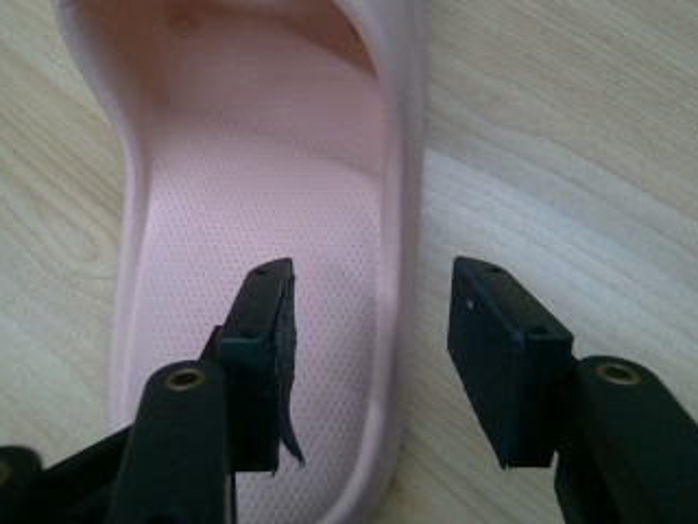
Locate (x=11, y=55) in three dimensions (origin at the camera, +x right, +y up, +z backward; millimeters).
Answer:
(-138, 84, -188)

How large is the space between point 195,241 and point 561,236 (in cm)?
12.0

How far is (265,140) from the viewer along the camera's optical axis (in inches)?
5.84

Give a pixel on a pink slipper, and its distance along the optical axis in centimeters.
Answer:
(256, 219), 13.8 centimeters

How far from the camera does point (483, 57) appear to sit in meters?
0.180

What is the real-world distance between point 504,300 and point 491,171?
0.098 m

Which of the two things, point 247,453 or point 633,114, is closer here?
point 247,453

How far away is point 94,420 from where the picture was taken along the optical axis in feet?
0.502

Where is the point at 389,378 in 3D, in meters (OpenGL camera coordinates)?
(0.011, -0.032, -0.130)

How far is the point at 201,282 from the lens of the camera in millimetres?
132

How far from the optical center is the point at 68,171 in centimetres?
17.5

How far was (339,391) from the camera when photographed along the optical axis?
0.125m

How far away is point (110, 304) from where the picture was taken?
16.2 centimetres

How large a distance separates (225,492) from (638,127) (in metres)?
0.183

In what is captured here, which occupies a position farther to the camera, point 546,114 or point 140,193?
point 546,114

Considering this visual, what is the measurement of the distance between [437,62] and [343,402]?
0.130 meters

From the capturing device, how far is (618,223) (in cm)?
16.3
